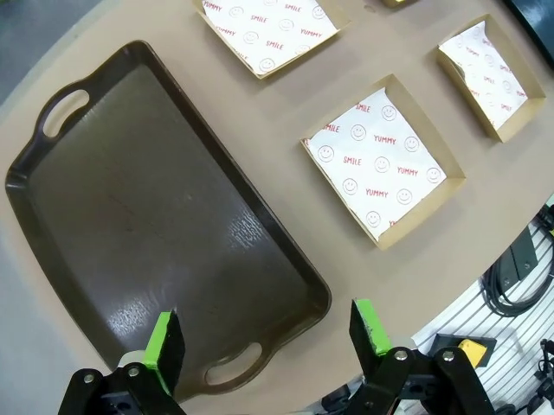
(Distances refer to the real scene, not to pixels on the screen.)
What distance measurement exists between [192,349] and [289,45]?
378 mm

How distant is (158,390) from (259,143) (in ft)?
0.96

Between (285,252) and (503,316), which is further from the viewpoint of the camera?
(503,316)

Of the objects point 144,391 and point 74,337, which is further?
point 74,337

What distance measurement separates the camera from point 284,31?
327 mm

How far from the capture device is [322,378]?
346 mm

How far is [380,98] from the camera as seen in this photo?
0.33 m

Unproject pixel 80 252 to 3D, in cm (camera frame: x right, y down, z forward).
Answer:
(-24.3, 4.9, 34.5)

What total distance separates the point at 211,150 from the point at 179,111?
0.201 ft

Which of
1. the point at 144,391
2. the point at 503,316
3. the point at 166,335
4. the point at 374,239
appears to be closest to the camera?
the point at 144,391

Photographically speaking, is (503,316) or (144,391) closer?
(144,391)

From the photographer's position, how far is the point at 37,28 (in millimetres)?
346

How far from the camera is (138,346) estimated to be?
348 mm

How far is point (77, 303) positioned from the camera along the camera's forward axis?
34.5cm

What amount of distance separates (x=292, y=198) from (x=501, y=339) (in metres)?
0.54

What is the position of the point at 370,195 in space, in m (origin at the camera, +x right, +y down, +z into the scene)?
(0.108, -0.020, 0.333)

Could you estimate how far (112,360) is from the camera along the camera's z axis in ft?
1.12

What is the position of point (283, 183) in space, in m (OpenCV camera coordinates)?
(0.013, -0.033, 0.342)

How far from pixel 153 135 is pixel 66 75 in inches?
7.35

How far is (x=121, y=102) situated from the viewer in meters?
0.34

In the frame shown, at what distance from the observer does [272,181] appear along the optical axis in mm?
342

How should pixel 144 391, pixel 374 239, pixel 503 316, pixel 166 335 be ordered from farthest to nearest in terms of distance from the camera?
pixel 503 316, pixel 374 239, pixel 166 335, pixel 144 391

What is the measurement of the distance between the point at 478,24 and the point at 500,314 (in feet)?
1.69
